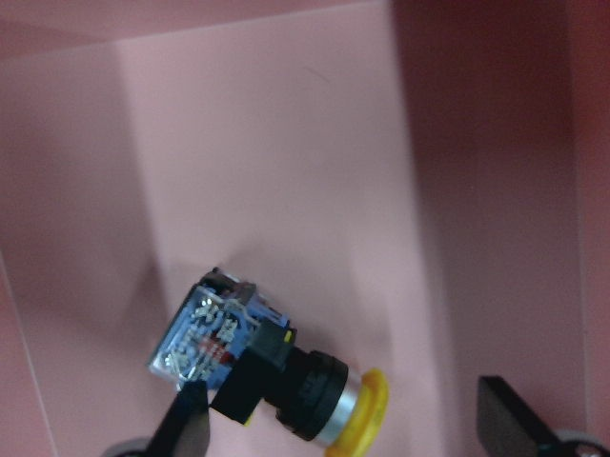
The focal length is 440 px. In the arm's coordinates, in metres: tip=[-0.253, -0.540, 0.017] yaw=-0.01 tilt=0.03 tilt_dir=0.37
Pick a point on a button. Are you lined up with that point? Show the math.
Button: at (271, 367)
Going straight down, the gripper lands at: (339, 388)
Offset right in the picture ≈ -0.024 m
Offset up in the picture ≈ 0.015 m
Picture right, in the arm's axes = (cos(yaw), sin(yaw)) = (cos(-0.01), sin(-0.01)) = (1.000, -0.010)
Picture up, in the arm's axes = (-sin(yaw), cos(yaw)) = (0.010, 1.000)
Move = offset right × picture right + offset up × picture up = -0.024 × (1.000, -0.010) + 0.015 × (0.010, 1.000) = (-0.024, 0.015) m
New position = tip + move = (-0.253, -0.540) + (-0.024, 0.015) = (-0.277, -0.525) m
Length of the move = √((-0.024)² + 0.015²) = 0.028 m
Lined up (within 0.02 m)? 0.028 ≥ 0.02, so no
